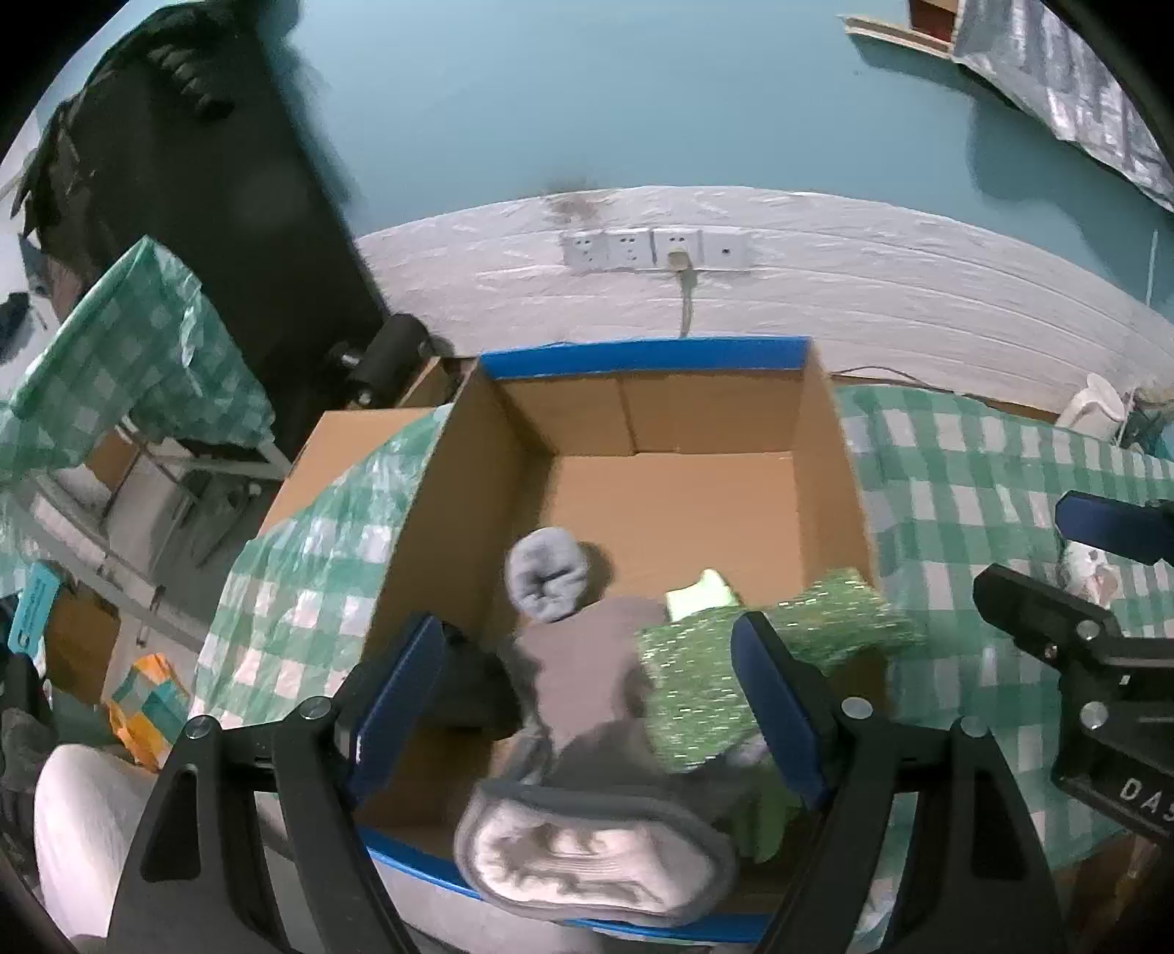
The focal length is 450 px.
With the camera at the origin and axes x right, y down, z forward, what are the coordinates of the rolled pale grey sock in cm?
(-2.2, 4.9, 26.6)
